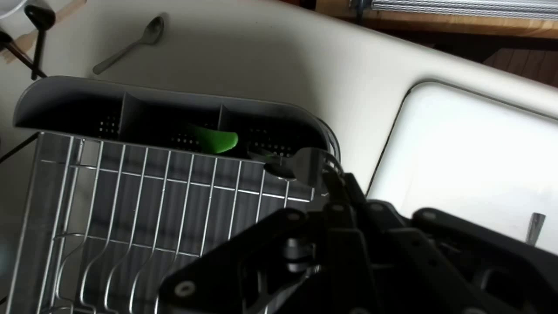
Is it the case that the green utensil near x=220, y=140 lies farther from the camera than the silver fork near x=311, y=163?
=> Yes
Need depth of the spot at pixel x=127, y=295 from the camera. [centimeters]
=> ~39.7 cm
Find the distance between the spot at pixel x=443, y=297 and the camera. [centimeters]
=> ~7.4 cm
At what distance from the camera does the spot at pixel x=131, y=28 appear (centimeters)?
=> ~47.4 cm
